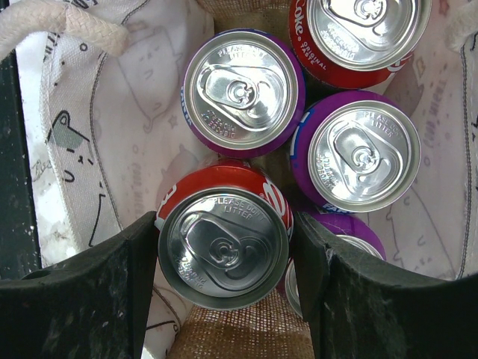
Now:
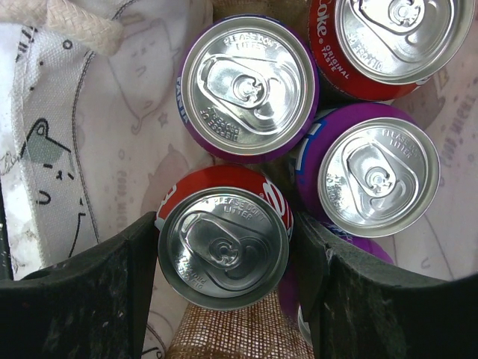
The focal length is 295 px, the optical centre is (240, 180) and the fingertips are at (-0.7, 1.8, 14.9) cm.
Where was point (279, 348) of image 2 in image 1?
[286, 324]
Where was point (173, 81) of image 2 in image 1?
[179, 86]
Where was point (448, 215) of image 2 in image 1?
[436, 190]
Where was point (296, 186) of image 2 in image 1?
[292, 170]
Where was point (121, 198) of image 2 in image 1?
[137, 187]
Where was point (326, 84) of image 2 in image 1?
[309, 77]
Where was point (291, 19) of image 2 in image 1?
[284, 26]
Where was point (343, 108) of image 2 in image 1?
[327, 97]
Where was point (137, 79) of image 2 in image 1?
[145, 82]
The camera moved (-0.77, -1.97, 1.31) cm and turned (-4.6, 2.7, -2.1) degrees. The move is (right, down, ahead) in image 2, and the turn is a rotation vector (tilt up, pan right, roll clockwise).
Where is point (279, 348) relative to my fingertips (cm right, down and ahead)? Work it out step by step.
In image 1: (286, 324)
Lens distortion: small
Corrected for the turn = (286, 324) rotated by (4.6, -2.7, 2.1) degrees = (266, 296)
Disparity in y = 296 - 348 = -52 px
Pixels from centre = 296 - 180 = 116 px
Depth = (focal length · move down - pixels from centre · move ahead) / disparity = (295 · (-1.97) - 116 · 1.31) / (-52) = (-581.15 - 151.96) / (-52) = -733.11 / (-52) = 14.1 cm
Right of the camera = (x - centre x) · depth / focal length = (279 - 240) · 14.1 / 295 = 1.9 cm
Down from the camera = (y - centre y) · depth / focal length = (348 - 180) · 14.1 / 295 = 8.0 cm
From the fingertips = (right, down, depth) - fingertips = (1.9, 8.0, 14.1) - (-0.7, 1.8, 14.9) = (2.6, 6.2, -0.8) cm
If I closed now, would that point be between the fingertips? no
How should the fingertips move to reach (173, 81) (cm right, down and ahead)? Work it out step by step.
In image 1: (179, 86)
Lens distortion: small
Corrected for the turn = (179, 86) rotated by (4.6, -2.7, 2.1) degrees = (166, 55)
Disparity in y = 55 - 81 = -26 px
Pixels from centre = 55 - 180 = -125 px
Depth = (focal length · move down - pixels from centre · move ahead) / disparity = (295 · (-1.97) - (-125) · 1.31) / (-26) = (-581.15 - (-163.75)) / (-26) = -417.4 / (-26) = 16.1 cm
Right of the camera = (x - centre x) · depth / focal length = (173 - 240) · 16.1 / 295 = -3.7 cm
Down from the camera = (y - centre y) · depth / focal length = (81 - 180) · 16.1 / 295 = -5.4 cm
From the fingertips = (right, down, depth) - fingertips = (-3.7, -5.4, 16.1) - (-0.7, 1.8, 14.9) = (-3.0, -7.2, 1.2) cm
If I closed now, would that point be between the fingertips? no
